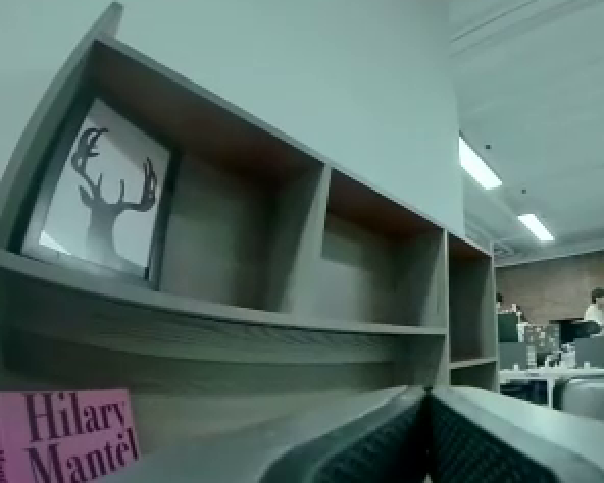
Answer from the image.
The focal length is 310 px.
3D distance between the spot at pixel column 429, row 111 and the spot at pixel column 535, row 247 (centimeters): 420
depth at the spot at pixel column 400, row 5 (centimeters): 97
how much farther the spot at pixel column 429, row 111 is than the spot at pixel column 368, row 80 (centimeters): 18
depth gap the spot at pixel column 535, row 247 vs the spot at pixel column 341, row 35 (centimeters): 299
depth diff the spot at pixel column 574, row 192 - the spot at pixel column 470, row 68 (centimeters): 84
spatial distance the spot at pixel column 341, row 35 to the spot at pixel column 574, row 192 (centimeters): 361
